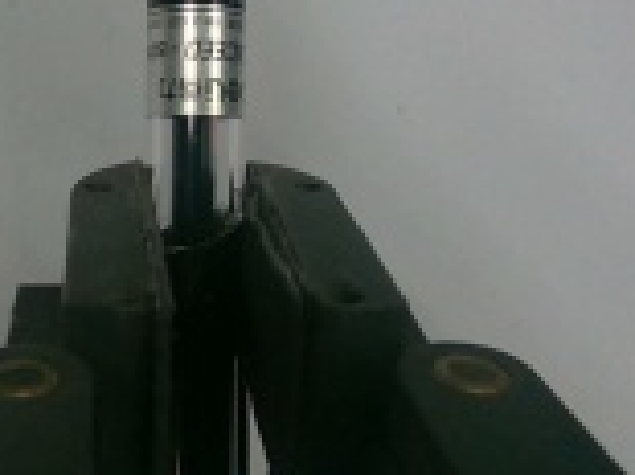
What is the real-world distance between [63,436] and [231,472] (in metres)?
0.033

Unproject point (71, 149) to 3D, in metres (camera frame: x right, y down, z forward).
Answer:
(-0.038, -0.014, 0.135)

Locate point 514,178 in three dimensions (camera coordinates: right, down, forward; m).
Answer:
(0.034, -0.011, 0.170)

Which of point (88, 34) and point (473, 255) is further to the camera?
point (473, 255)

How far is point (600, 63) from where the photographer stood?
0.180 meters

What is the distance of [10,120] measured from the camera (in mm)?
131

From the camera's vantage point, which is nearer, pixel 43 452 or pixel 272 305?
pixel 43 452

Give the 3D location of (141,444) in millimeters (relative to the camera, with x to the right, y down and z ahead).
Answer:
(-15, 17, 73)

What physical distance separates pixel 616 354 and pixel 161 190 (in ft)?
0.384

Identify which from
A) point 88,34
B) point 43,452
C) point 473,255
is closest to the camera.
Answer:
point 43,452

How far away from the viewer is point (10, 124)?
13.1 cm

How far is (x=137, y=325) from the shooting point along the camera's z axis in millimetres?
71

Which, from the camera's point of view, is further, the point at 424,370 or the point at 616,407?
the point at 616,407

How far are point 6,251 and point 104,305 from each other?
0.067 metres

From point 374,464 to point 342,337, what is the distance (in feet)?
0.037

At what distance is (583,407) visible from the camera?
174 millimetres

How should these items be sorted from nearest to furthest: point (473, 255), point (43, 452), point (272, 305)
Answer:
point (43, 452)
point (272, 305)
point (473, 255)

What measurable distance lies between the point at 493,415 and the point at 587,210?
0.114 metres

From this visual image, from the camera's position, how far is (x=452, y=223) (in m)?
0.164

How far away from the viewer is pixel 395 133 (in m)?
0.160

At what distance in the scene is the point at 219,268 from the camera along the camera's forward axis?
0.088 metres

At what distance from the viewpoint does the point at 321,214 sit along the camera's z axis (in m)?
0.089
